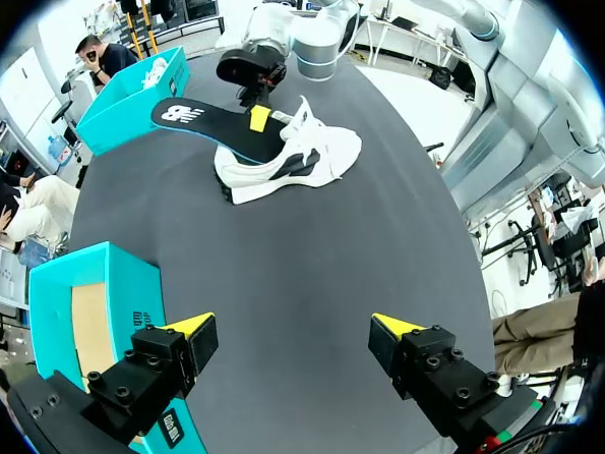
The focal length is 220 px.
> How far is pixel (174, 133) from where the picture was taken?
About 44.3 cm
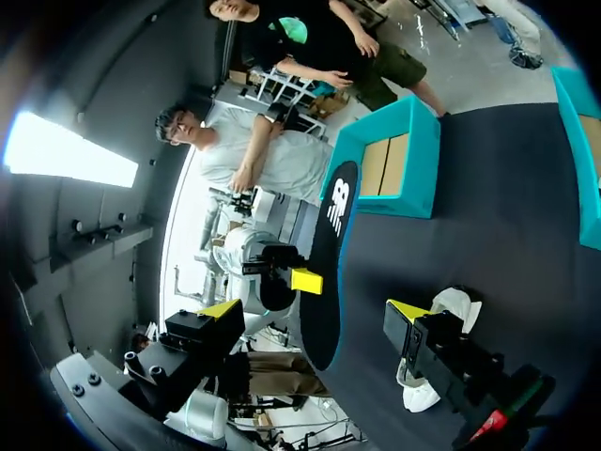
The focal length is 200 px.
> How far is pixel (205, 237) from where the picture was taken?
About 135.3 cm
